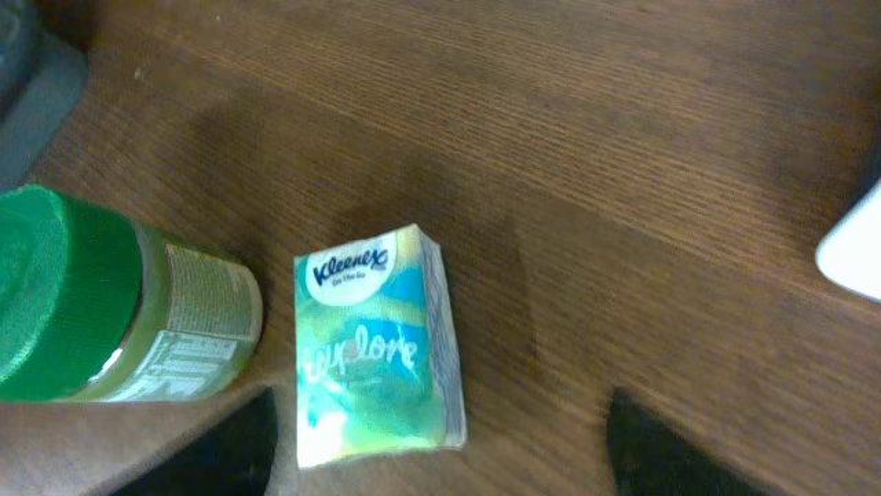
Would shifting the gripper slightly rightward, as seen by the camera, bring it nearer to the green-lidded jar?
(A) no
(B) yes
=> (A)
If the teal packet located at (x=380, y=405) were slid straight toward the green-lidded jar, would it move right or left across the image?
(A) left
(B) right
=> (A)
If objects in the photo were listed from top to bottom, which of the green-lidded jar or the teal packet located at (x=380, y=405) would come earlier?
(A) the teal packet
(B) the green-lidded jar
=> (B)
